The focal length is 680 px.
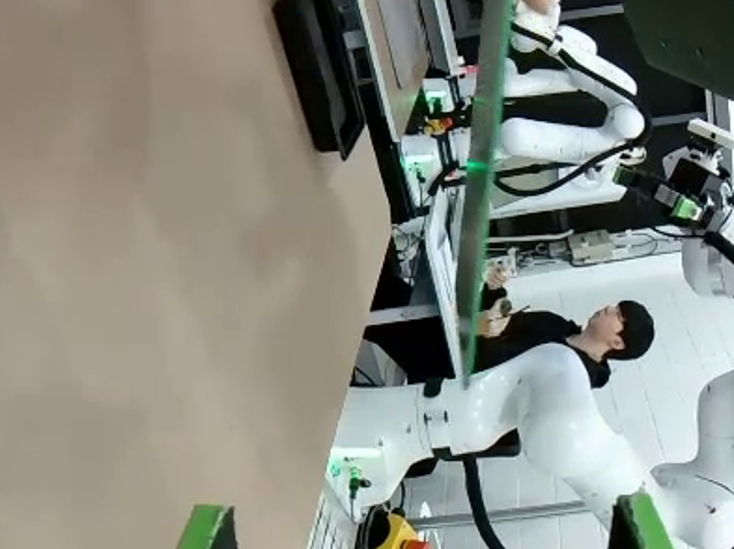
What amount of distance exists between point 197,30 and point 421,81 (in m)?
2.079

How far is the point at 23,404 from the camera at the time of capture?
0.256 m

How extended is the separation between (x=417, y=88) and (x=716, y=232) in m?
1.576

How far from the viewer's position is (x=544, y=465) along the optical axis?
85.4 centimetres

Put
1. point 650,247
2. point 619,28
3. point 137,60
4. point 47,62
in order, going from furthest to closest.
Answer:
point 650,247, point 619,28, point 137,60, point 47,62

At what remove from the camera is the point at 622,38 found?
4.390 metres

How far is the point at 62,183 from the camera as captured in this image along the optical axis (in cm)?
30.6

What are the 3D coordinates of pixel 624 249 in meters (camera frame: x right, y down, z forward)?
(2.016, -0.218, 5.065)

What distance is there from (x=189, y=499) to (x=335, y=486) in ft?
1.893

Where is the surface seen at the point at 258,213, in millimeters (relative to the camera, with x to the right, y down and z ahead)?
(-87, -49, 537)

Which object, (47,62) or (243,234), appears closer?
(47,62)

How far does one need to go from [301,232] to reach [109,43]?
299mm

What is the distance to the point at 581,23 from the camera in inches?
173.61

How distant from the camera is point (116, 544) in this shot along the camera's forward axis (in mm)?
292

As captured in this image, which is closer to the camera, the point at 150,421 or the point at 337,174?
the point at 150,421

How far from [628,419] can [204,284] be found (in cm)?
380.7

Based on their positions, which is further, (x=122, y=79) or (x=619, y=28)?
(x=619, y=28)

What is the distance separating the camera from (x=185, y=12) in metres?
0.455

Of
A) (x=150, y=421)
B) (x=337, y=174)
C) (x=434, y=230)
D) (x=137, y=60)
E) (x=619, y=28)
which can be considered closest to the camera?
(x=150, y=421)

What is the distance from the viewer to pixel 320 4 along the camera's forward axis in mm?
737

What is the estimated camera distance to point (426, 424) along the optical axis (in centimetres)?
92.6

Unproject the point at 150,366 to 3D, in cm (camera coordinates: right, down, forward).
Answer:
(-11.8, 4.8, 35.4)

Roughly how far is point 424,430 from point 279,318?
1.472 feet
